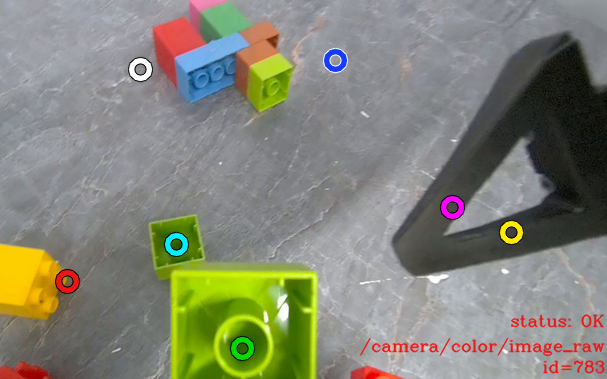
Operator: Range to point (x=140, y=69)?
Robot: Point (x=140, y=69) sits about 0.304 metres away.
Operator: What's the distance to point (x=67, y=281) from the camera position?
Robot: Depth: 0.193 metres.
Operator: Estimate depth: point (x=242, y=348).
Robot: Point (x=242, y=348) sits about 0.071 metres away.
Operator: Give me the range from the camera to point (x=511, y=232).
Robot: The camera is 0.131 metres from point (x=511, y=232).
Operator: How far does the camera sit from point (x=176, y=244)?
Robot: Close to 0.208 metres.
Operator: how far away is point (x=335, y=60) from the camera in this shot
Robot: Roughly 0.367 metres.
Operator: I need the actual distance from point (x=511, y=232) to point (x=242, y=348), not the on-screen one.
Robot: Approximately 0.104 metres.
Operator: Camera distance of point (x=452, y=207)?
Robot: 0.125 metres.
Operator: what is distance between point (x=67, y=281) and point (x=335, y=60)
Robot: Estimated: 0.308 metres.
